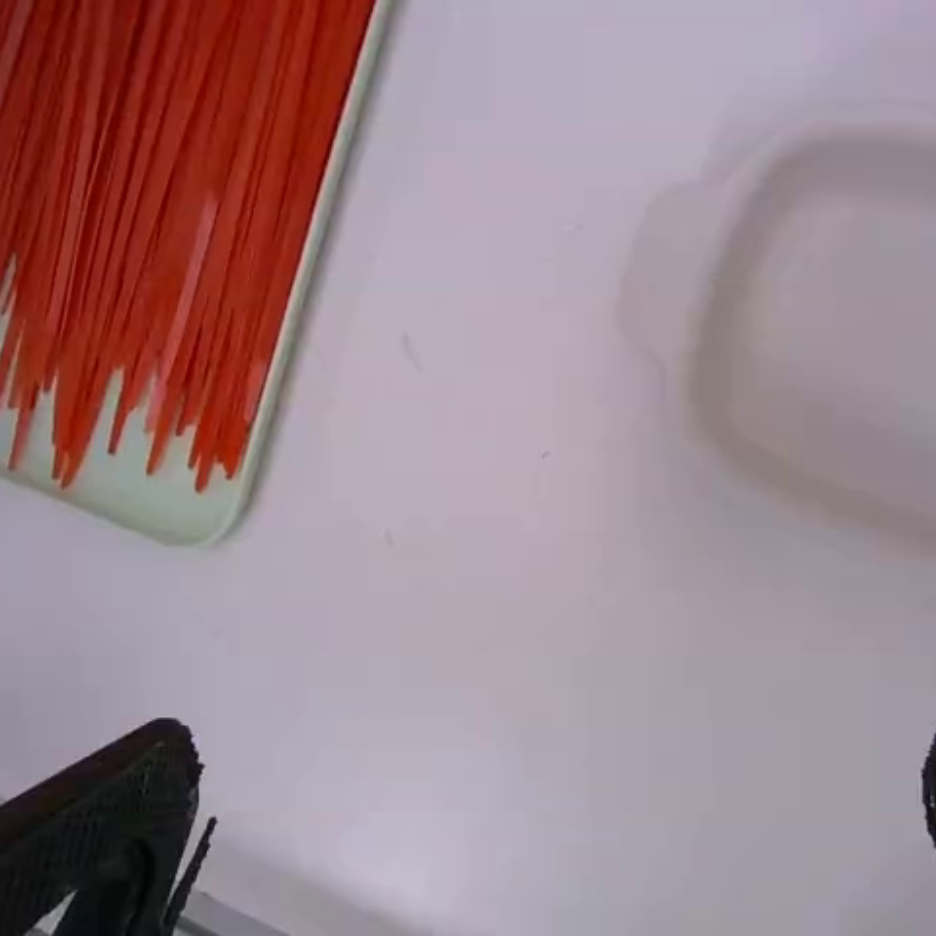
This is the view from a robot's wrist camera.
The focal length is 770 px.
the white dish near [905, 322] horizontal side vs hand:
Right
the white dish near [905, 322] approach depth from fingertips:
21.7 centimeters
